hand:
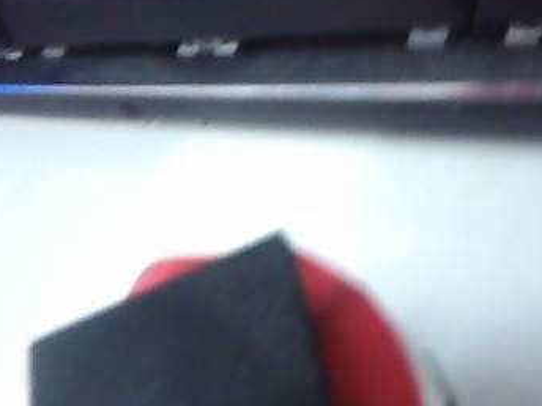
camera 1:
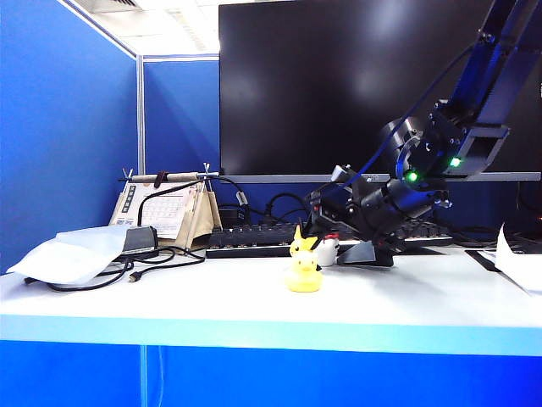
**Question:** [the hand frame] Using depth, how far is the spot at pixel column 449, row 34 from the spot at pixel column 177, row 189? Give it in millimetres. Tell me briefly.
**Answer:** Straight line: 70 millimeters.

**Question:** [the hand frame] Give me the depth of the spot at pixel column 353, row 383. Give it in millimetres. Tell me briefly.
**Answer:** Estimated at 73 millimeters.

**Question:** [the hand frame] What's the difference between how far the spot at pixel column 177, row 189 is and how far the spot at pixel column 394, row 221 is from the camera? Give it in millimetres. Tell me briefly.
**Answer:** Close to 29 millimeters.

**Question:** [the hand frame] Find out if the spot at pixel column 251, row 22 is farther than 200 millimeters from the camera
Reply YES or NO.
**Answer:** NO

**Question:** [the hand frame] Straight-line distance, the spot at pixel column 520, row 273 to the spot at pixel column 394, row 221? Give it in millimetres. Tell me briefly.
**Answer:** ~25 millimeters

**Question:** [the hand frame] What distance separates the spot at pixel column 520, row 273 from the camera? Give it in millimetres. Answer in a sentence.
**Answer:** Its depth is about 118 millimeters.

